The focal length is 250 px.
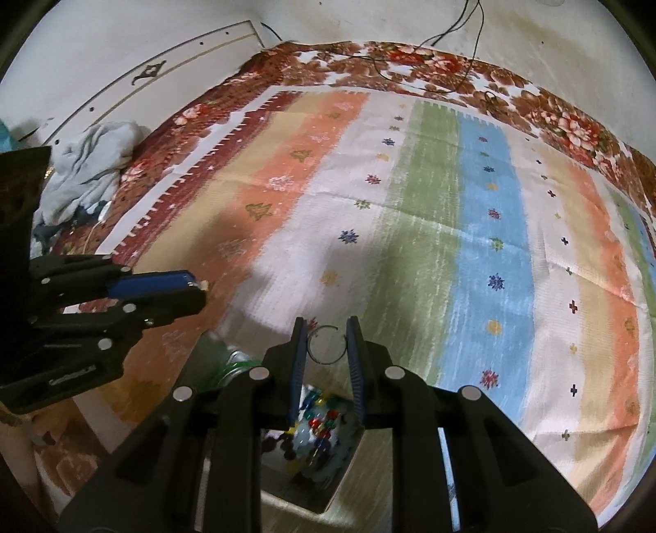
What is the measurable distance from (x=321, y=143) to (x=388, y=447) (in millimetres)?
454

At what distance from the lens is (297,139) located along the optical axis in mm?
430

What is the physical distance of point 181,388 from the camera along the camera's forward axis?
65 mm

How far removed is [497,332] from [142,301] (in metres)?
0.31

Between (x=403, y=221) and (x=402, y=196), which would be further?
(x=402, y=196)

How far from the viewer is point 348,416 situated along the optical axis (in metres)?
0.19

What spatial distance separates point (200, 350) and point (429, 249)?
26.6 centimetres

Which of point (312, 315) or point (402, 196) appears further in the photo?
point (402, 196)

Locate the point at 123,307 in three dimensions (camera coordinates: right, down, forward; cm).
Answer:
(-10.3, 2.1, 9.4)

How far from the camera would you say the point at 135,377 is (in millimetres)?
213

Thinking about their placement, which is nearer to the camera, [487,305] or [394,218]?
[487,305]

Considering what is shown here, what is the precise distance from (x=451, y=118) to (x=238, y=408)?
0.63 m

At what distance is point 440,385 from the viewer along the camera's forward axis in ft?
0.66

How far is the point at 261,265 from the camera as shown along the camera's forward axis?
287 mm

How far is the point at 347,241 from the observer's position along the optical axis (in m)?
0.30

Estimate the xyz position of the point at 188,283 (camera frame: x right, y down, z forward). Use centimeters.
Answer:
(-8.8, 1.2, 14.2)

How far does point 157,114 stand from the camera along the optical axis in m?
0.57
